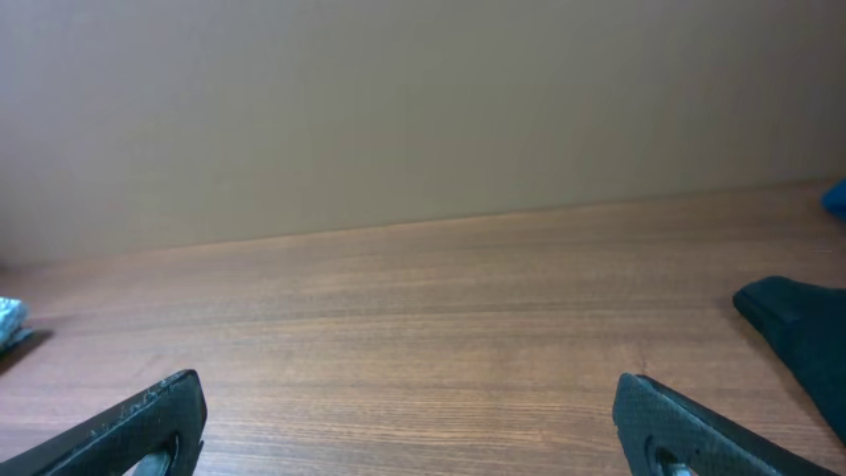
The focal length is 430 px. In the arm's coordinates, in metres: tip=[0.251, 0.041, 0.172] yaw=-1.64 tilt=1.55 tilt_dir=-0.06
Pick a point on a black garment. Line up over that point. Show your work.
Black garment: at (795, 311)
Spot straight below the gripper: below the picture
Offset right in the picture ≈ 0.246 m
Offset up in the picture ≈ 0.185 m
Picture right, in the arm's axes = (cos(yaw), sin(yaw)) = (cos(-1.64), sin(-1.64)) = (-0.069, -0.998)
Picture up, in the arm's axes = (-sin(yaw), cos(yaw)) = (0.998, -0.069)
Move = offset right × picture right + offset up × picture up = 0.246 × (-0.069, -0.998) + 0.185 × (0.998, -0.069) = (0.168, -0.258) m
New position = tip + move = (0.251, 0.041) + (0.168, -0.258) = (0.419, -0.217) m
Distance to move = √(0.168² + (-0.258)²) = 0.308 m
Lined up before moving (within 0.02 m)? 0.308 ≥ 0.02, so no
